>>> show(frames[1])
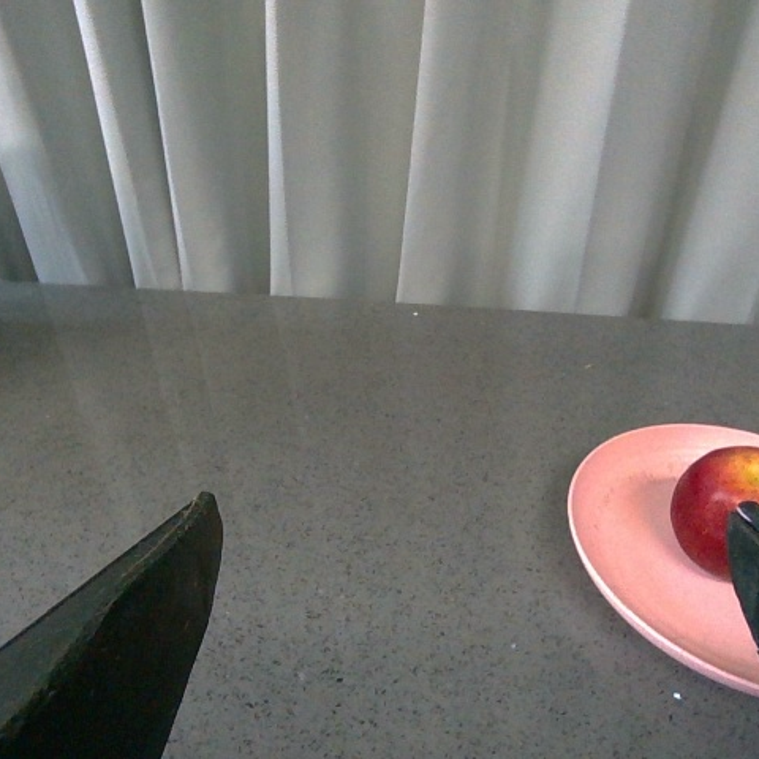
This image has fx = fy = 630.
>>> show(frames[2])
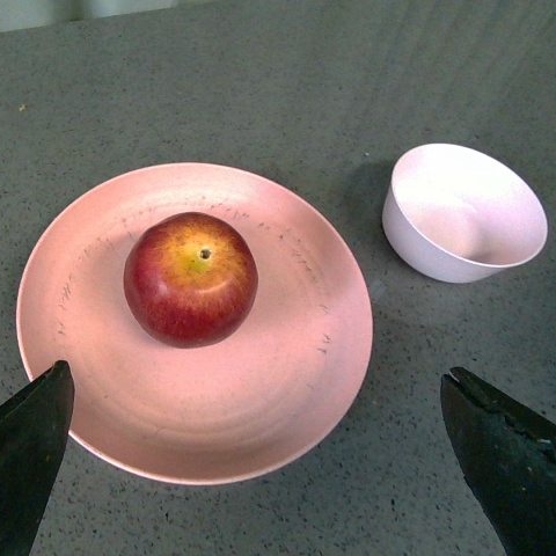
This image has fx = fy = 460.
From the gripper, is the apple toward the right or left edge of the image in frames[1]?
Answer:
Right
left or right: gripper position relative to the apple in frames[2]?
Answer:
Right
